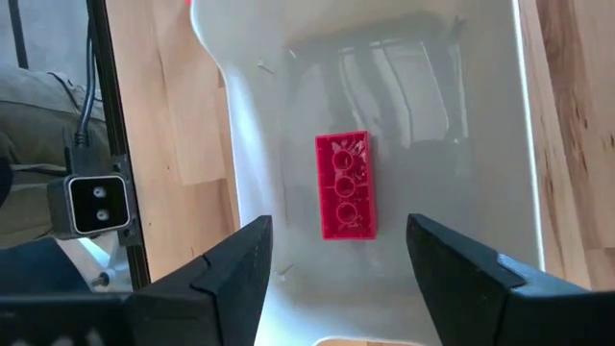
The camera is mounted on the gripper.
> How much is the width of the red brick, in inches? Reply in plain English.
The true width of the red brick is 1.3 inches.
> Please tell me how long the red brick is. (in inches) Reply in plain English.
The longest side of the red brick is approximately 2.6 inches.
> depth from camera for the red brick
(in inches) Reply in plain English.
The picture puts the red brick at a depth of 7.5 inches.
